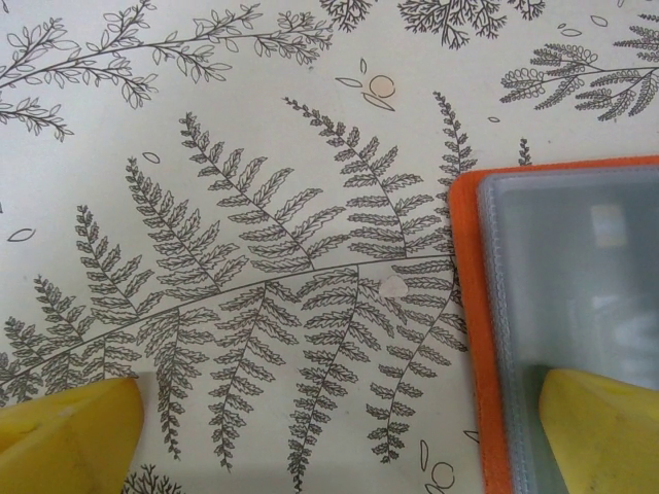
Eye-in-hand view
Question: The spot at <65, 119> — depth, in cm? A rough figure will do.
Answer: 11 cm

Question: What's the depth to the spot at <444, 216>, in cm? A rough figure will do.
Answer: 11 cm

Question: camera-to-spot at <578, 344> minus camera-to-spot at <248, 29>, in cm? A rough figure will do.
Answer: -2 cm

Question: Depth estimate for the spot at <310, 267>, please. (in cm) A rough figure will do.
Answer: 11 cm

